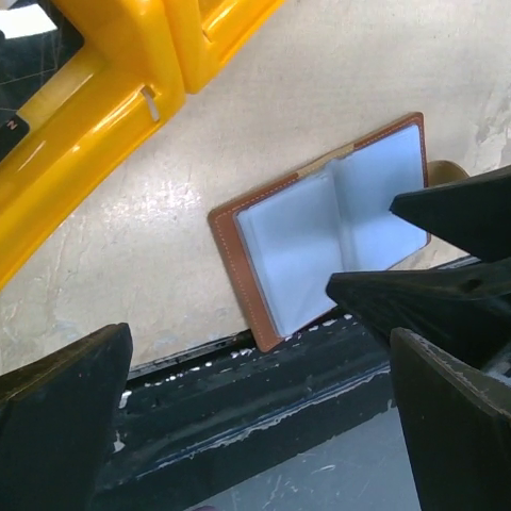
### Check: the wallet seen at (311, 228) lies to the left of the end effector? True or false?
False.

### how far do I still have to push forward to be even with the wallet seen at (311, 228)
12cm.

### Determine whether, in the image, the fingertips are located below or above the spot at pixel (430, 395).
Above.

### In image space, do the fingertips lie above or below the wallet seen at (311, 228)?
Below.

